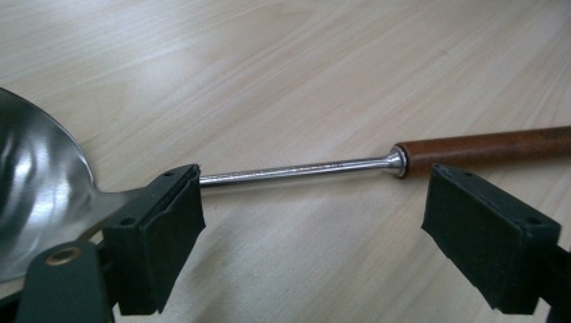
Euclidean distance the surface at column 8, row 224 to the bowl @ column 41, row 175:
0.9 inches
